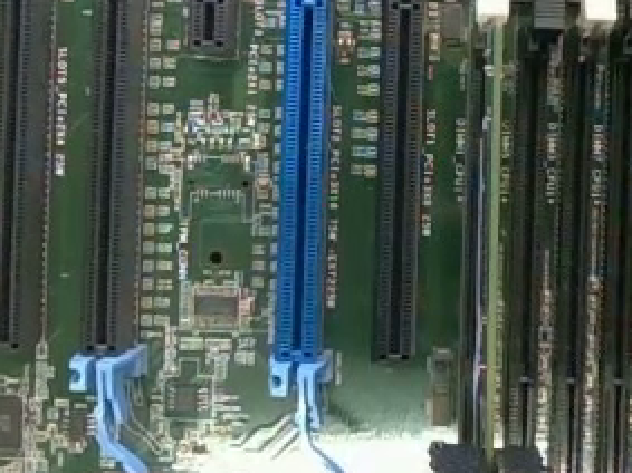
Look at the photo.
1. is the spot at 311,315 closer than 0.1 metres to the camera
No.
2. Estimate depth: the spot at 510,172. (in m)
0.192 metres.
3. Tell me the distance between the camera and the spot at 505,291. (in m)
0.193 metres.
4. Say the depth of the spot at 48,244. (in m)
0.206 metres.
5. need distance the spot at 519,54 to the spot at 311,315
(in m)
0.073 metres.
